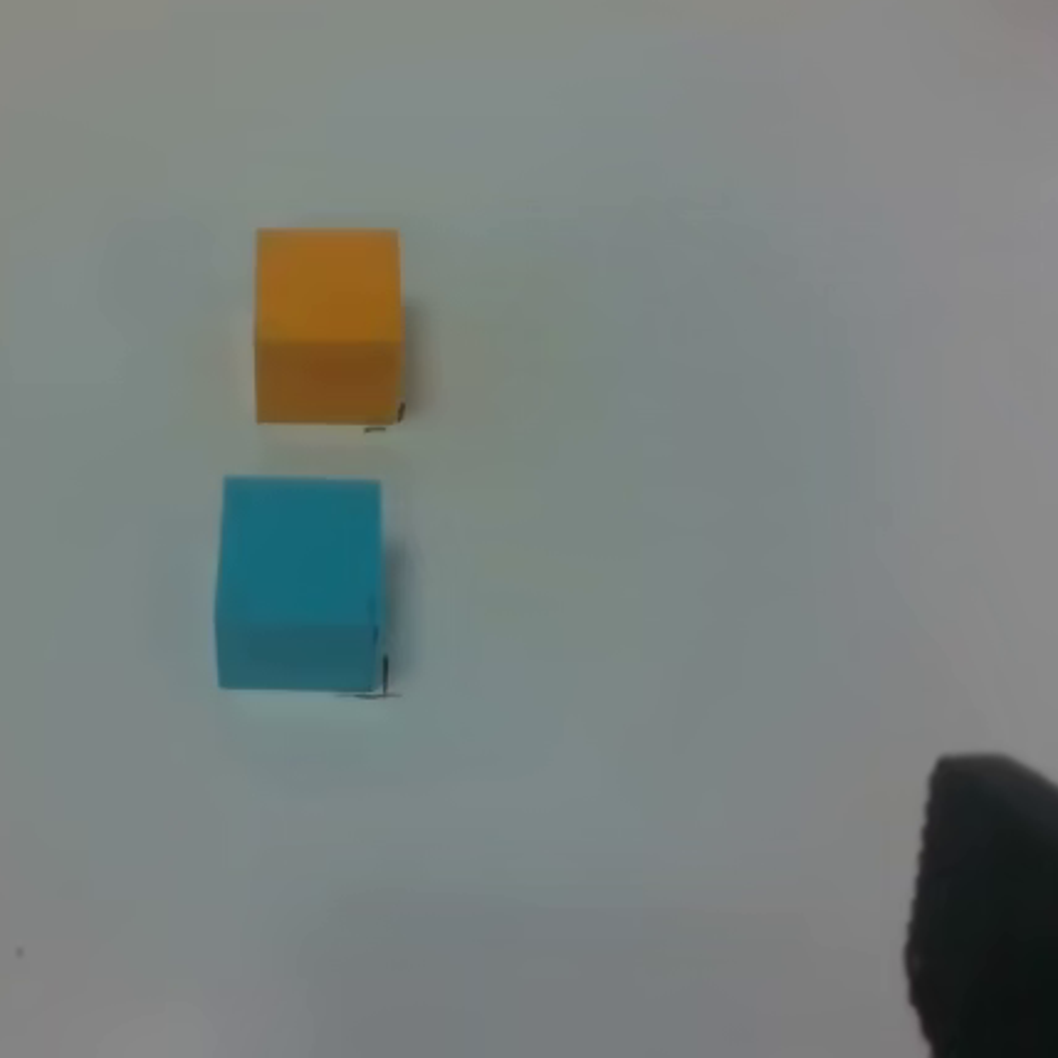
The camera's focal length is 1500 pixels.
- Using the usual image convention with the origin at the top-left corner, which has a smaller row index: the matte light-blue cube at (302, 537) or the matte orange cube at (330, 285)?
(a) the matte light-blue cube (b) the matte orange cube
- b
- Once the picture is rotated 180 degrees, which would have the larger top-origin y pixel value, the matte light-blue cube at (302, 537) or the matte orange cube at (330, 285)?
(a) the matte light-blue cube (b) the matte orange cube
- b
